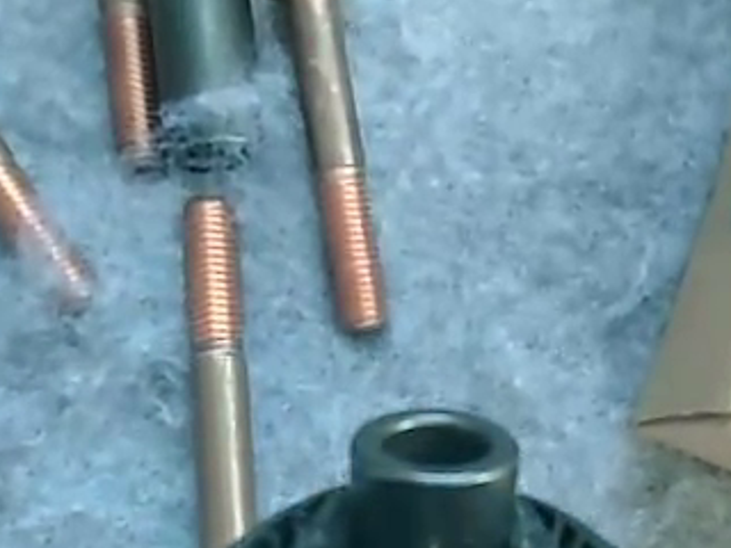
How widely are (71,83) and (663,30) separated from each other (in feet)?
0.37

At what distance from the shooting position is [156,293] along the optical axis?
191 mm

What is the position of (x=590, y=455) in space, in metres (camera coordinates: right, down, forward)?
(0.042, 0.034, 0.187)

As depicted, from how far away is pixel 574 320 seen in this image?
192 millimetres

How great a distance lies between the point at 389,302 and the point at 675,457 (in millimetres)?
61

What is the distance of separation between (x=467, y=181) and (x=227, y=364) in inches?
2.23

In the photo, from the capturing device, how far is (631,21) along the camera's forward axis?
8.05 inches

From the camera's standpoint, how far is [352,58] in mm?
201

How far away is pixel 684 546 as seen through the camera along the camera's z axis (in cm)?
18.4

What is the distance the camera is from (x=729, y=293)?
0.515 feet

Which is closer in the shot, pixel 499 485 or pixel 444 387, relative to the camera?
pixel 499 485

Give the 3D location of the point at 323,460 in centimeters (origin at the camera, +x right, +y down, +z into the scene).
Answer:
(-0.8, 3.4, 18.6)

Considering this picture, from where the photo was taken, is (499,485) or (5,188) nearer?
(499,485)

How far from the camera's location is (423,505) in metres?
0.11

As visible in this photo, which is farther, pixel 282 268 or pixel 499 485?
pixel 282 268

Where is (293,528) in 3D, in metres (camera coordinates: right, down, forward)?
(-0.008, 0.029, 0.116)

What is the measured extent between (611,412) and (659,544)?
26mm

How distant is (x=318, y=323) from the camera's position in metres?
0.19

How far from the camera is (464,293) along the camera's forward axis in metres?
0.19

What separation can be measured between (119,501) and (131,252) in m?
0.04

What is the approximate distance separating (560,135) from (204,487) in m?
0.09
